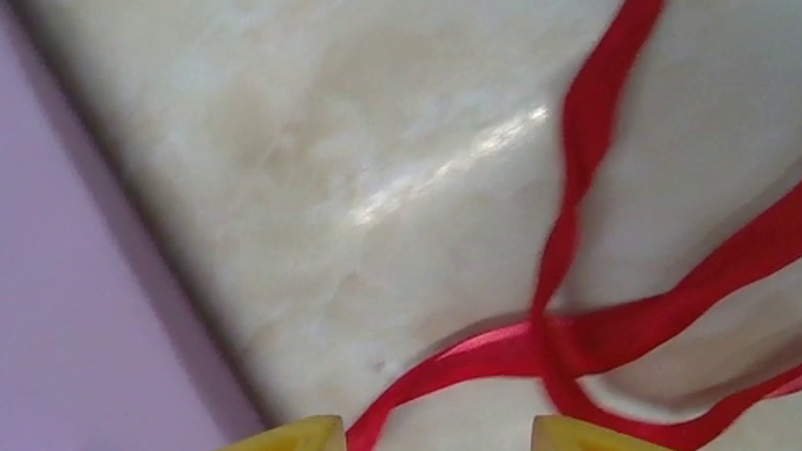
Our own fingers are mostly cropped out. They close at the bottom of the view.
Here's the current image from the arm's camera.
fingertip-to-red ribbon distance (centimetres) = 7.1
